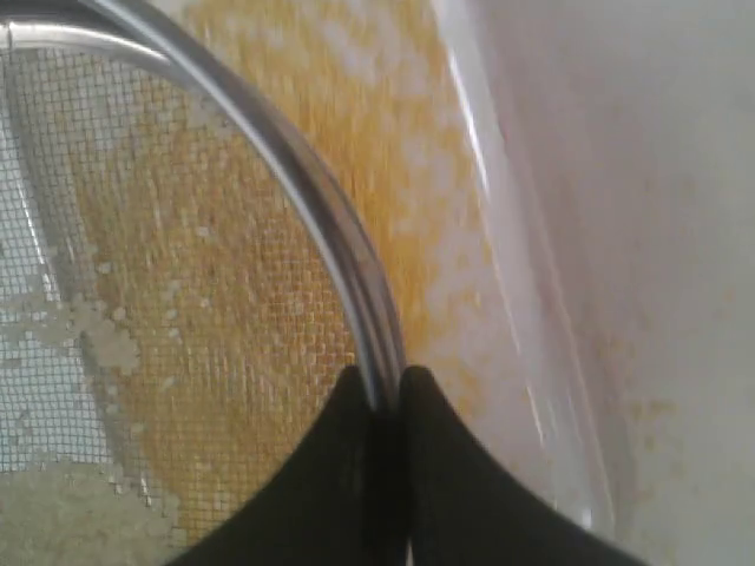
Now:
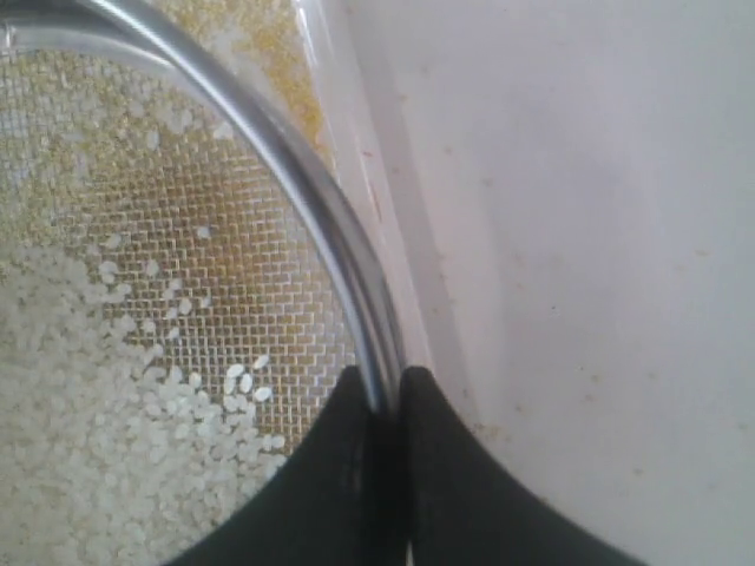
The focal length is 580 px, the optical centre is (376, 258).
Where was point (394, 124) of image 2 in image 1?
[529, 48]
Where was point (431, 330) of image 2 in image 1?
[558, 255]
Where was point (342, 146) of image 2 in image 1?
[475, 72]
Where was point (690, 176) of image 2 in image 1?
out of view
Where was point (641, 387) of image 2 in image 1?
out of view
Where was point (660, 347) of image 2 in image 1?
out of view
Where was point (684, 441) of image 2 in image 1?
out of view
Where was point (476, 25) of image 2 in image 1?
out of view
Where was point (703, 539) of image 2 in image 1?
out of view
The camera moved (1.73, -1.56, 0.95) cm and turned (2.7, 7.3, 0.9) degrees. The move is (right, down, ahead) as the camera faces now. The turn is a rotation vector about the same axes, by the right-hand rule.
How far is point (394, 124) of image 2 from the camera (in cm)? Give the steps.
Match in image 1: (529, 48)
Lens distortion: small
Without the rotation = (529, 48) rotated by (-2.7, -7.3, -0.9) degrees = (447, 81)
Shift in x = 447 - 394 = 53 px
Pixels from centre = 447 - 376 = 71 px
Depth = (focal length × move right - pixels from centre × move ahead) / shift = (580 × 1.73 - 71 × 0.95) / 53 = (1003.4 - 67.45) / 53 = 935.95 / 53 = 17.7 cm
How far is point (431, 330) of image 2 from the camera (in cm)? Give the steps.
Match in image 1: (558, 255)
Lens distortion: small
Without the rotation = (558, 255) rotated by (-2.7, -7.3, -0.9) degrees = (480, 280)
Shift in y = 280 - 330 = -50 px
Pixels from centre = 280 - 258 = 22 px
Depth = (focal length × move down - pixels from centre × move ahead) / shift = (580 × (-1.56) - 22 × 0.95) / (-50) = (-904.8 - 20.9) / (-50) = -925.7 / (-50) = 18.5 cm
